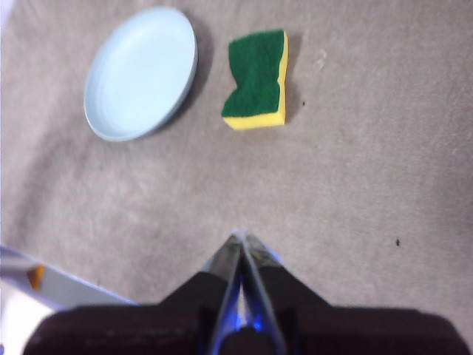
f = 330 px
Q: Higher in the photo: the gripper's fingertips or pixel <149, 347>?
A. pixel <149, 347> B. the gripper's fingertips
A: B. the gripper's fingertips
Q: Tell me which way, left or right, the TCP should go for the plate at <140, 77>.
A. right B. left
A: B. left
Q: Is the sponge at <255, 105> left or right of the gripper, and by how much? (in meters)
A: 0.014 m to the right
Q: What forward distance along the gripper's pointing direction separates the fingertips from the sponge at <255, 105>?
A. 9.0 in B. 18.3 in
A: A. 9.0 in
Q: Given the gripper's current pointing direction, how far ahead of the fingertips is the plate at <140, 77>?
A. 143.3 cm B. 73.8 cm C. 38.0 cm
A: C. 38.0 cm
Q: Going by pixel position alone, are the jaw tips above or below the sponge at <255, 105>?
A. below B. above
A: A. below
